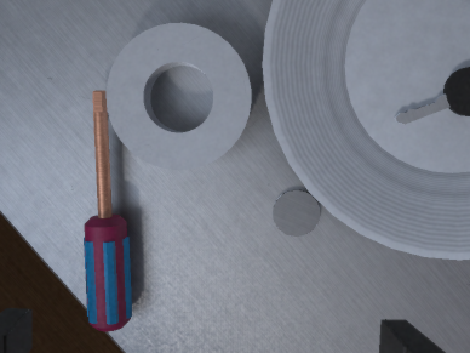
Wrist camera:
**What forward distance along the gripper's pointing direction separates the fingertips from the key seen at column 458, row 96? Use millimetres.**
107

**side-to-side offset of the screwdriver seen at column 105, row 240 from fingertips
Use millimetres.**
left by 48

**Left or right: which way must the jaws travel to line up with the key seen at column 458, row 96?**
right

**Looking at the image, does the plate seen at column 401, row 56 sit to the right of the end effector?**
yep

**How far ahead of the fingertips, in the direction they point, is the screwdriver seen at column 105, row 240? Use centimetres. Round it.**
10

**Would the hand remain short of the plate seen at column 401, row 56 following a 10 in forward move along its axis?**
nope

